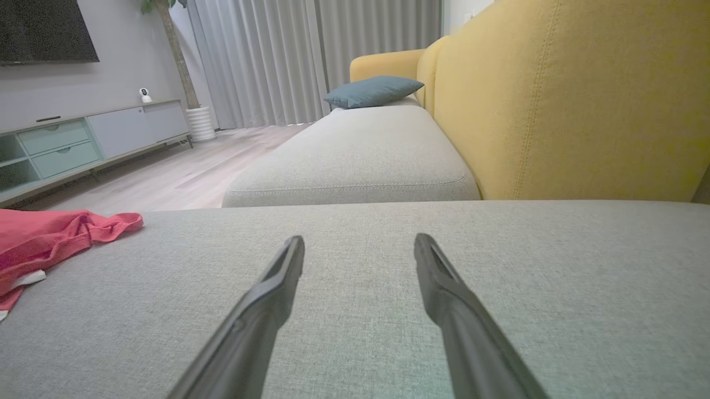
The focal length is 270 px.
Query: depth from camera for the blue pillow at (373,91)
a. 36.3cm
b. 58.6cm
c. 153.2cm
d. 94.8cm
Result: c. 153.2cm
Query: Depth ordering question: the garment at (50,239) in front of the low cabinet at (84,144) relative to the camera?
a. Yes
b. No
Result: a. Yes
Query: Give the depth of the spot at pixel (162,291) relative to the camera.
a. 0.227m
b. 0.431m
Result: a. 0.227m
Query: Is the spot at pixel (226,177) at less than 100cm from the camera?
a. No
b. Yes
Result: a. No
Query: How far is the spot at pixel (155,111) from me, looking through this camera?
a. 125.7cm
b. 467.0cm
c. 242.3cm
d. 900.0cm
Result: c. 242.3cm
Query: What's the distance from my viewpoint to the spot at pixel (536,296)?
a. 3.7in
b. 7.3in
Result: b. 7.3in
